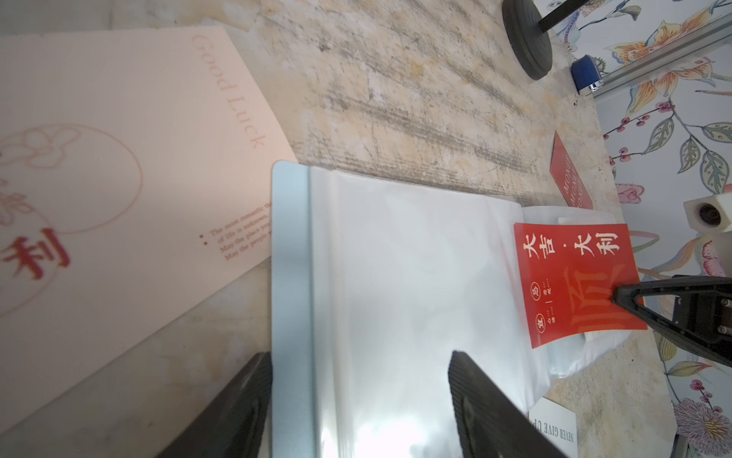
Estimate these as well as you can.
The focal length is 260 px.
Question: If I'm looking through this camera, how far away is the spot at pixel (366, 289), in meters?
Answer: about 0.123 meters

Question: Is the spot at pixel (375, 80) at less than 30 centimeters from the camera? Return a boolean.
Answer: true

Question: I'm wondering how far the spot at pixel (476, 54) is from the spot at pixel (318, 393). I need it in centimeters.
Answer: about 30.8 centimeters

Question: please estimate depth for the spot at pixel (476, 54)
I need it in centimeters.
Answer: about 26.3 centimeters

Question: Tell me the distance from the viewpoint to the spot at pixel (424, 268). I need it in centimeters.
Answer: about 14.6 centimeters

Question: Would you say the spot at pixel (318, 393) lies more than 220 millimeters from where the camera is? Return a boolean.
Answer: false

